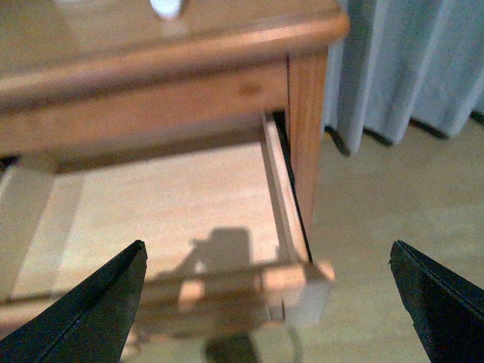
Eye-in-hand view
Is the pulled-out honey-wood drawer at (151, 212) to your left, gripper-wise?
Yes.
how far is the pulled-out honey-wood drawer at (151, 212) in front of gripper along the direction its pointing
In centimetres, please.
About 25.9 centimeters.
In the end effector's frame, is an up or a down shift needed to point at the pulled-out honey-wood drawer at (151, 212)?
Down.
